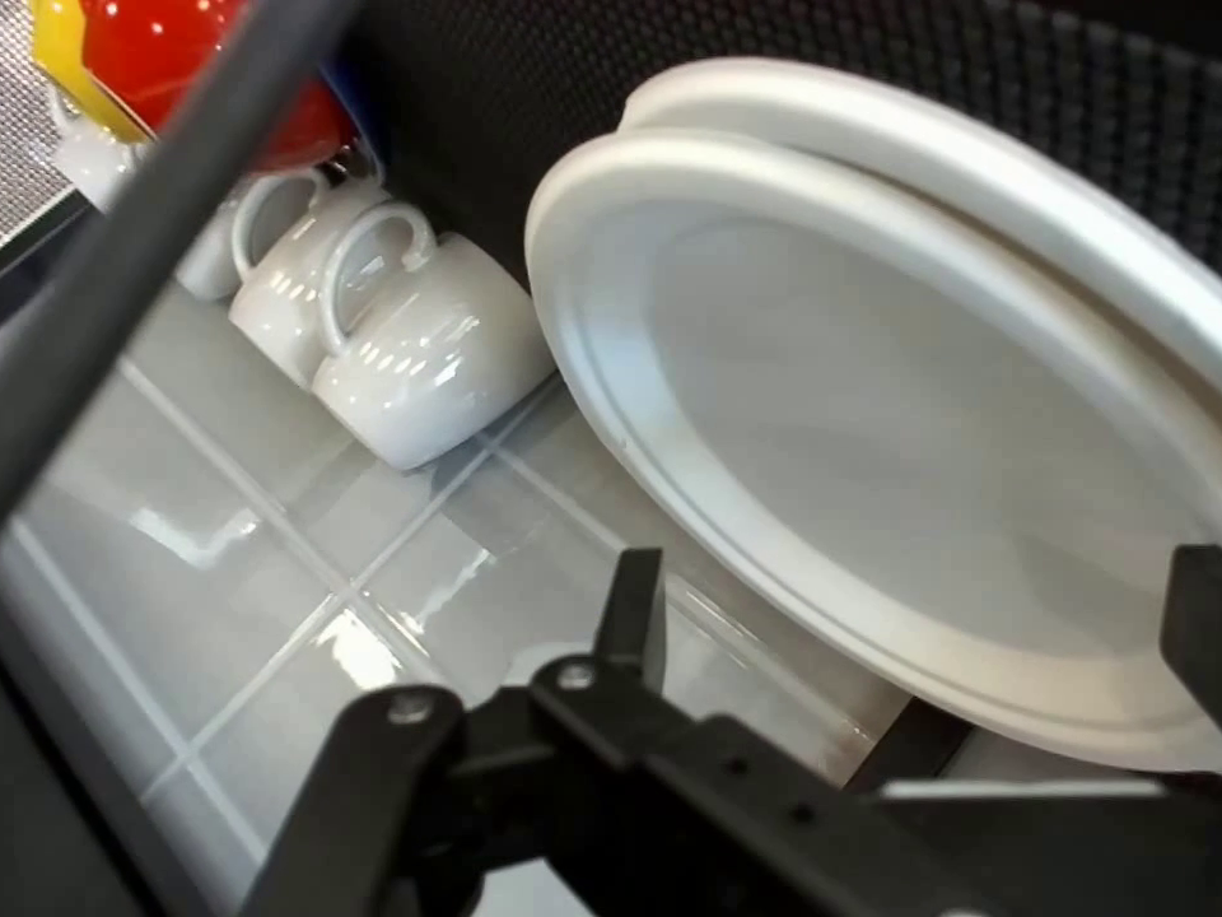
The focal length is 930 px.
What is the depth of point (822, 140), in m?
0.151
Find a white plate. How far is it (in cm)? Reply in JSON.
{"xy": [948, 485], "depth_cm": 24.5}
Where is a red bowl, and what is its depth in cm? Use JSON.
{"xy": [152, 42], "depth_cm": 30.9}
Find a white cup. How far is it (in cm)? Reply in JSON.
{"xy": [439, 361], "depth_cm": 44.1}
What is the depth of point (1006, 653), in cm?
29.1
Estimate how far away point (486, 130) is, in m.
0.311
